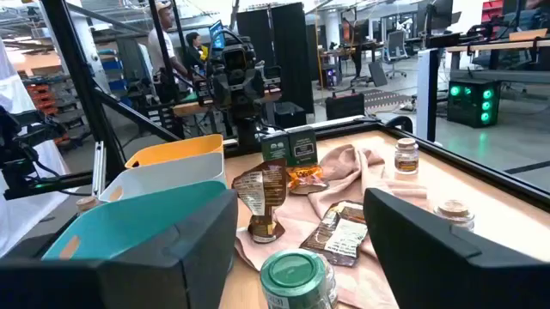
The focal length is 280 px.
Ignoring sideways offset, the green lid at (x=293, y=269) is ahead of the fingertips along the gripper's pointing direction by 5.1 cm.
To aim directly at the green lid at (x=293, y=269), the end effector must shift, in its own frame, down.
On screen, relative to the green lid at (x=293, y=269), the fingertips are higher.
